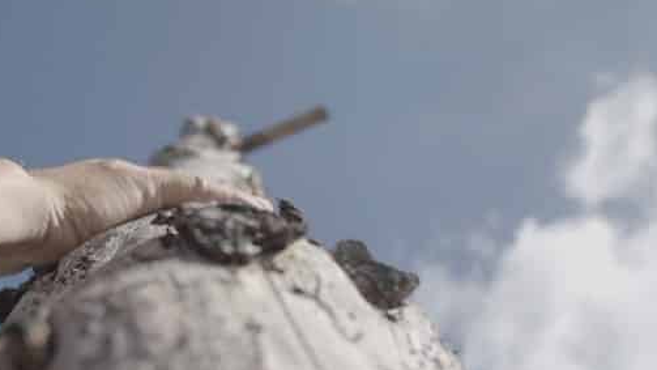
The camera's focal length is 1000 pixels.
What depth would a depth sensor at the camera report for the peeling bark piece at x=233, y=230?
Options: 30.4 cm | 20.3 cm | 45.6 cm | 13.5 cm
45.6 cm

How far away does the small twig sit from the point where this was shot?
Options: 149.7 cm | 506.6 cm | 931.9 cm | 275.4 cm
149.7 cm

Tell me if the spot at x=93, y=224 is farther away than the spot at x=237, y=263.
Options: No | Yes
Yes

